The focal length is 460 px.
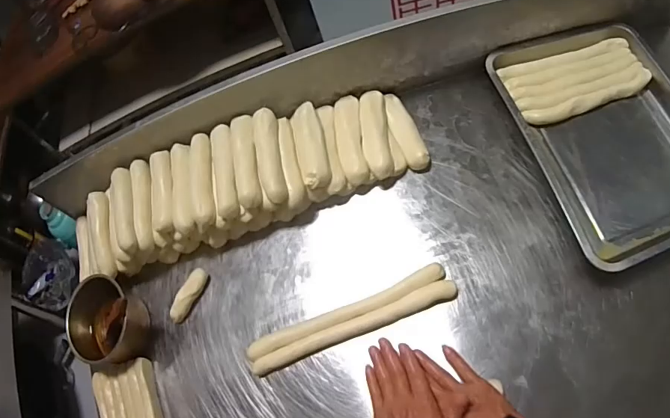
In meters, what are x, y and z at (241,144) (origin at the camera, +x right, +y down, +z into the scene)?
(-0.138, -0.093, 0.656)

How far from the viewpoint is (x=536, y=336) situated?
1.736 ft

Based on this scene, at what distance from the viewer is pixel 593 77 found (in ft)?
2.107

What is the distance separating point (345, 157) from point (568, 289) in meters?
0.359

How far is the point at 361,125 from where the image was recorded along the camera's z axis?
670 mm

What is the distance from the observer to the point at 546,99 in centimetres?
64.6

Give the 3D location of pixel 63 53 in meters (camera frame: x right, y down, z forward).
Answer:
(-0.868, -0.474, 1.195)

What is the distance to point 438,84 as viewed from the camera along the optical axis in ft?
2.383

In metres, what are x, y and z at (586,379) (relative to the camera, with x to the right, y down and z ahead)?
(0.307, 0.217, 0.485)

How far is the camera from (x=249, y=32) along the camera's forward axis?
147.1 centimetres

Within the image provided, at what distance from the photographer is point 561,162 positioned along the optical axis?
2.008 feet

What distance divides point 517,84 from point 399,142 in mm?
215

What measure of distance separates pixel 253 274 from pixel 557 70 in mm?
576

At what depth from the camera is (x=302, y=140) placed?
2.161 ft

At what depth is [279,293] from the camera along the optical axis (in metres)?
0.642
